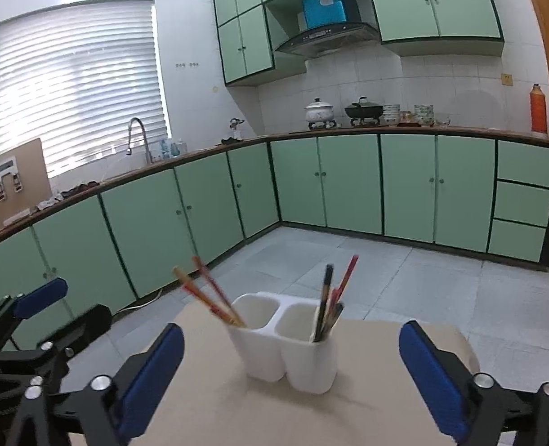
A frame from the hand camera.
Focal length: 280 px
Input: Distance of the point at (x=341, y=11) relative to the point at (x=106, y=445), in centimetres? Write numbers in words.
Output: two hundred thirty-four centimetres
Input: Distance of the point at (x=252, y=238) relative to the point at (x=343, y=183), in centimetres? Write numbers in words.
Output: eighty-six centimetres
Input: Distance of the point at (x=368, y=414) relative to the point at (x=415, y=417), in centimetres? Write numbers in words.
Output: seven centimetres
Input: From the camera's point of view, is the point at (x=240, y=185) or the point at (x=368, y=414) farther away?
Output: the point at (x=240, y=185)
Input: In this photo, does the point at (x=106, y=445) lie less than 3 centimetres from the point the shot was taken from? Reply YES or NO.
Output: NO
Input: Relative to the point at (x=415, y=417), how far back does the point at (x=252, y=238) sit, in centimetres? Write numbers in words.
Output: one hundred ninety-nine centimetres
Input: Estimate the camera's range to the point at (x=341, y=11). [centimetres] Write numbers in words.
Output: one hundred fifty-nine centimetres
